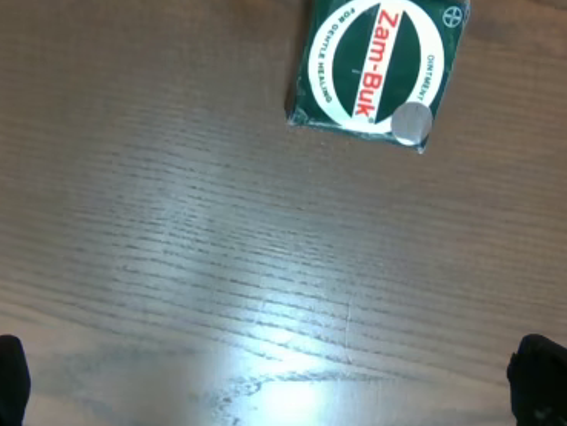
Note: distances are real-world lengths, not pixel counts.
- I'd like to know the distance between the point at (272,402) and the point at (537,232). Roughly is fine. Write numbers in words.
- seven inches
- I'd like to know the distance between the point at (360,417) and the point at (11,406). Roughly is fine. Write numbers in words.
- nine inches
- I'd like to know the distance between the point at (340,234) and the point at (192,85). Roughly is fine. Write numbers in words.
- four inches
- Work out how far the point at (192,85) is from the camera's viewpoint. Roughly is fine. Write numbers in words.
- nine inches
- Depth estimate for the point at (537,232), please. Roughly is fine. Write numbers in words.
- ten inches
